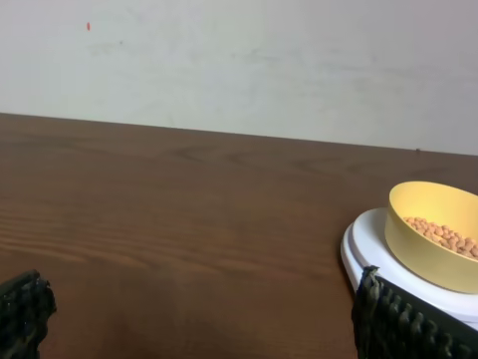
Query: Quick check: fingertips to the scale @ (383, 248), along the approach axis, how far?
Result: Roughly 18.1 centimetres ahead of the tips.
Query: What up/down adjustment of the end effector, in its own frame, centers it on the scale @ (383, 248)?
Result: It's 12.5 centimetres down.
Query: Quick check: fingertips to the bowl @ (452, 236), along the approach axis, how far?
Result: Roughly 19.6 centimetres ahead of the tips.
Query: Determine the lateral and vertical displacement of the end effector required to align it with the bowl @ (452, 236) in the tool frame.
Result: The gripper should go 25.0 centimetres right and 12.2 centimetres down.
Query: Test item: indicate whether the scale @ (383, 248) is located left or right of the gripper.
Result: That's right.
